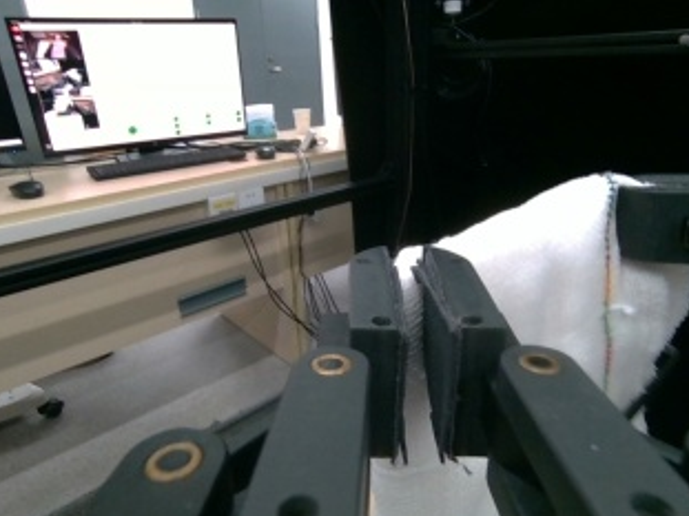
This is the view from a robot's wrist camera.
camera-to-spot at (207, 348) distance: 1.84 metres
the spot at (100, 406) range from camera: 1.56 metres
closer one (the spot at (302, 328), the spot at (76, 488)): the spot at (76, 488)
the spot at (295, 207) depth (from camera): 1.11 metres
